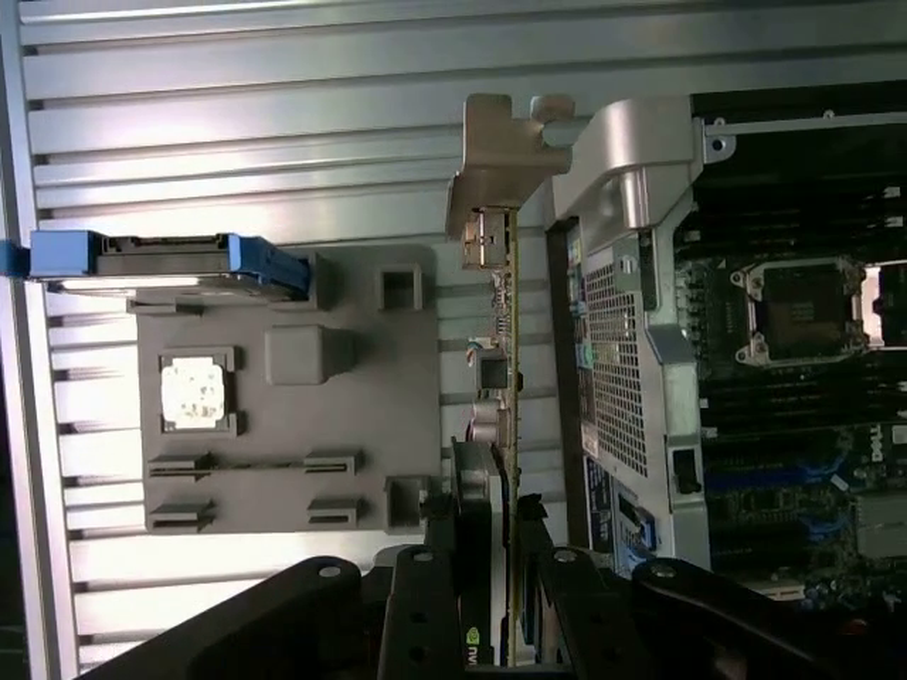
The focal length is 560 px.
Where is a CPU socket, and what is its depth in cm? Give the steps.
Location: (804, 312)
Edges: (747, 315), (861, 309)
Size in pixels = √((861 − 747)² + (315 − 309)²) = 114 px
Real size ≈ 8.3 cm
Depth = focal length × real size ÷ size in pixels = 560 × 8.3 ÷ 114 = 40.8 cm
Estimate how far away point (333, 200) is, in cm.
41.1
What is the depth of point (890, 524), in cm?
39.8
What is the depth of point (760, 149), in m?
0.267
